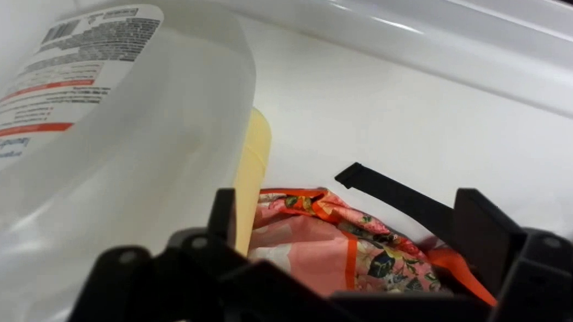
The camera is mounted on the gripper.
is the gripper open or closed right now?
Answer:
the gripper is open, with its black fingers spread apart.
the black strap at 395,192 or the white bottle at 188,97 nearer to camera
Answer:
white bottle
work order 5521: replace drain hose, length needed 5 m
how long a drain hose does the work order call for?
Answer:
it calls for a 5 m drain hose.
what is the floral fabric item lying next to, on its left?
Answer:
a pale yellow object
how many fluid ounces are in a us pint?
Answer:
there are 16 us fluid ounces in a us pint.
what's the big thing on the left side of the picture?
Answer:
it's a translucent white plastic container with a printed label, like a jug or bottle.
